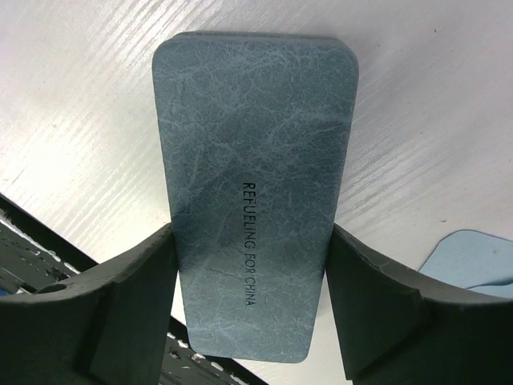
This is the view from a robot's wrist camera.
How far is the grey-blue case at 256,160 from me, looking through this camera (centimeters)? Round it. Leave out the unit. 11
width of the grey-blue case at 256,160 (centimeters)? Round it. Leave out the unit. 7
